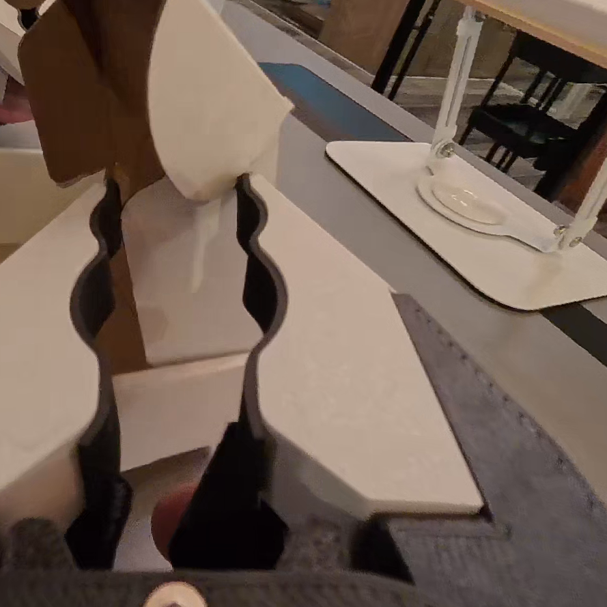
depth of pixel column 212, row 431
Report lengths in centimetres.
21.1 centimetres
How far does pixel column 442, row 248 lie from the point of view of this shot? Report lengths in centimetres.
43.6 centimetres
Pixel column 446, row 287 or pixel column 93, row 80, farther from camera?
pixel column 446, row 287
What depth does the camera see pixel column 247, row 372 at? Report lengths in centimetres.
8.1 centimetres
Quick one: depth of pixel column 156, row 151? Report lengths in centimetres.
11.4 centimetres
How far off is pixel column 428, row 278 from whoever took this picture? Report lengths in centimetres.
40.5 centimetres
